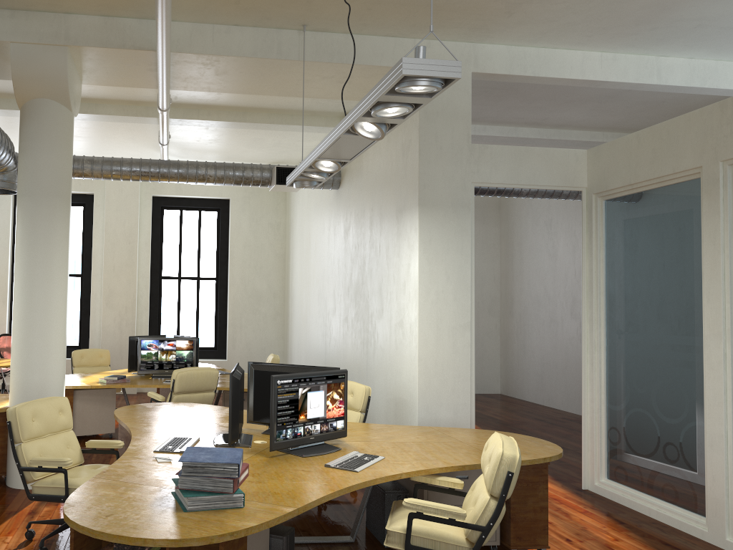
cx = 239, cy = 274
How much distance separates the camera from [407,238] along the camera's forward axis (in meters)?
6.48

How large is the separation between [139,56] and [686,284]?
524cm

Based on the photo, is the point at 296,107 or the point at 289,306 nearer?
the point at 296,107

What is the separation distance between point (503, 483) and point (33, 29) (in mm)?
5343

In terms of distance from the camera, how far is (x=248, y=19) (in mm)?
5958

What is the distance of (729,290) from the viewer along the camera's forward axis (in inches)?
190

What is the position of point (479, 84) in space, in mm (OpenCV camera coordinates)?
(2850, -2261, 7552)

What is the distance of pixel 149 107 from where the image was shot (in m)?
8.64

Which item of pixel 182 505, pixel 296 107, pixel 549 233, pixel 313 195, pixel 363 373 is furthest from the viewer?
pixel 549 233

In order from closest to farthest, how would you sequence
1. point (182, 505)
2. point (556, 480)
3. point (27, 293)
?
point (182, 505) < point (27, 293) < point (556, 480)

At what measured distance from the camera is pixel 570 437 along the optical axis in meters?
8.95

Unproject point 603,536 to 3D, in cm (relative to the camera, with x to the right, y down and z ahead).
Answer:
(286, 206, 499)

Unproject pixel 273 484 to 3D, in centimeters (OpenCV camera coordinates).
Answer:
(20, 120, 363)

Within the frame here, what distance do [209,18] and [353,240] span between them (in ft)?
11.7

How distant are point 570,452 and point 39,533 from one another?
21.4ft

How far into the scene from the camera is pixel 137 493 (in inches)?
134

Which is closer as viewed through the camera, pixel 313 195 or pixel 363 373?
pixel 363 373

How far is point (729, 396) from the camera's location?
4787 millimetres

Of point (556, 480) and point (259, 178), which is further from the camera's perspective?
point (259, 178)

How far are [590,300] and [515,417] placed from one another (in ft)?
15.6

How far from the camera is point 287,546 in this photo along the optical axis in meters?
3.73

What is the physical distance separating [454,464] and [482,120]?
20.4 ft

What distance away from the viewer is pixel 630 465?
5858 mm
